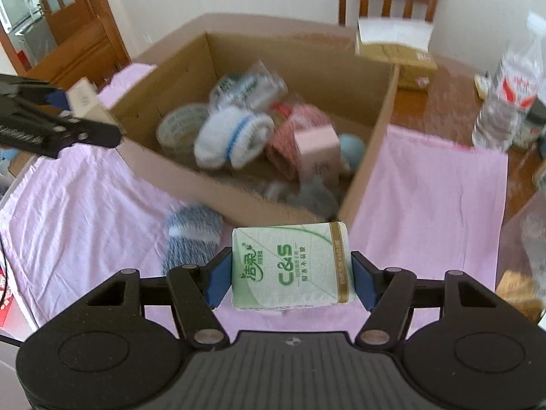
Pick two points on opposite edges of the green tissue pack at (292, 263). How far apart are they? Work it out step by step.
Real span ≈ 4.0 cm
Edge pixels: (290, 225), (296, 308)
Span in the image = √((296 − 290)² + (308 − 225)²) = 83 px
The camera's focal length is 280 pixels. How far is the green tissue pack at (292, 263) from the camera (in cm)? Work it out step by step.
Depth = focal length × real span / span in the image = 280 × 4.0 / 83 = 13.5 cm
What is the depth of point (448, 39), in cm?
87.9
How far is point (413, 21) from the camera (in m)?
0.376
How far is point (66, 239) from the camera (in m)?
0.297
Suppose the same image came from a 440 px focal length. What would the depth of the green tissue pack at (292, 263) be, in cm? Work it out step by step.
Depth = focal length × real span / span in the image = 440 × 4.0 / 83 = 21.2 cm
